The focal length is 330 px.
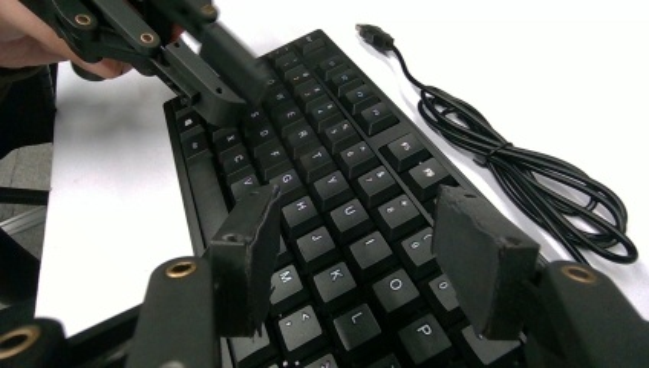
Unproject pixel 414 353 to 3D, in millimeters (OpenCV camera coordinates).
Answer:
(31, 58, 113)

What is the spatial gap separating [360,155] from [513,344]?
0.10m

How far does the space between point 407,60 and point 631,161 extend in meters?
0.14

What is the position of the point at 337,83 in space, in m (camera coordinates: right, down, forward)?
(0.008, -0.061, 0.202)

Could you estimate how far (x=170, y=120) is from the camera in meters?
0.23

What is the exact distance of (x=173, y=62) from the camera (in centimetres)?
15.1

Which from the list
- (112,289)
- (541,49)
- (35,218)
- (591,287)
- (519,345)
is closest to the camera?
(591,287)

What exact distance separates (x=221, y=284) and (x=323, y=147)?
0.378 ft

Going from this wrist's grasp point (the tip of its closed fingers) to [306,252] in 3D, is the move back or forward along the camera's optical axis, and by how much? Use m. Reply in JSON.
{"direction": "forward", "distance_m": 0.031}

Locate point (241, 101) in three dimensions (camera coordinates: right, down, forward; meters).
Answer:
(-0.039, -0.038, 0.156)

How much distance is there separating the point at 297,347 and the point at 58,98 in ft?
1.05

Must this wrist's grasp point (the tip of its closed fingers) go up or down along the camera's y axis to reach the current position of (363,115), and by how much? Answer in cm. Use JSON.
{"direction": "up", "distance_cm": 4.4}

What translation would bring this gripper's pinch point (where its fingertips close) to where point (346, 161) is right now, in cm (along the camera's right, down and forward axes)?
(0.2, -1.8, 5.4)

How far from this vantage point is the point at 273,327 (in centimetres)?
13.2

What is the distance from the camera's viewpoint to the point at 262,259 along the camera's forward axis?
7.8cm

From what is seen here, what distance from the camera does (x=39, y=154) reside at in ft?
4.55

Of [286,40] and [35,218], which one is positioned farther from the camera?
[35,218]

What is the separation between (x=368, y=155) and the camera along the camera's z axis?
0.543 feet

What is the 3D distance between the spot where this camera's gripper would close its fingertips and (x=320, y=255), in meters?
0.04

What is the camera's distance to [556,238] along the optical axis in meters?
0.14

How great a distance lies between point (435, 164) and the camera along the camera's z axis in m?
0.15

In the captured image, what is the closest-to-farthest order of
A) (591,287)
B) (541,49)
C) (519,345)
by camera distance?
1. (591,287)
2. (519,345)
3. (541,49)

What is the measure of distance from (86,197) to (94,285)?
0.07m

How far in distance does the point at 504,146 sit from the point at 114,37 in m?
0.19

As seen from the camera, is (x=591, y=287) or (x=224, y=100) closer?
(x=591, y=287)

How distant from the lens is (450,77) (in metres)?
0.22

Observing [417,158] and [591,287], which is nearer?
[591,287]
